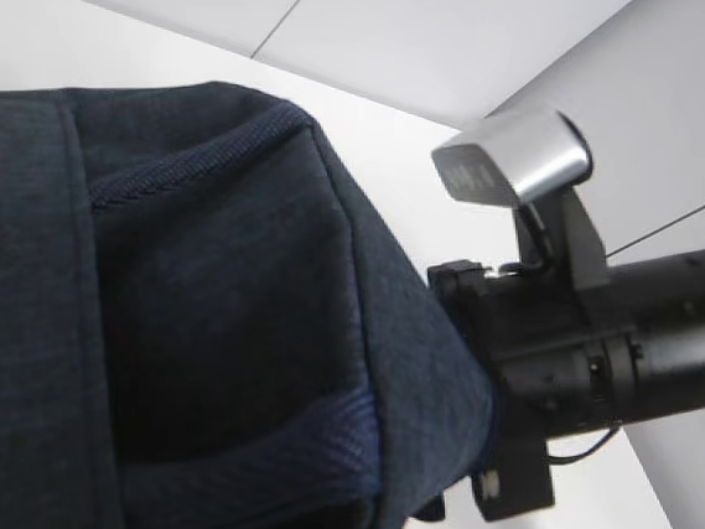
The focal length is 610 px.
Question: How far from the camera would you say the spot at pixel [611, 165] is? Roughly is fine.
Answer: 29 inches.

Question: So how far away from us is the spot at pixel [558, 26] in this picture? Roughly is fine.
Answer: 28 inches.

Question: What depth does the camera see the spot at pixel [623, 195] at? Roughly is fine.
Answer: 29 inches.

Question: Between the spot at pixel [623, 195] and the spot at pixel [628, 107], what's the distance? Roughly is fine.
Answer: 4 inches.

Question: Camera distance of the spot at pixel [319, 1]? Roughly is fine.
Answer: 22 inches.

Question: Depth estimate for the spot at pixel [482, 69], please. Roughly is fine.
Answer: 29 inches.

Question: The spot at pixel [482, 69] from the spot at pixel [319, 1], distance? Roughly is fine.
Answer: 10 inches.

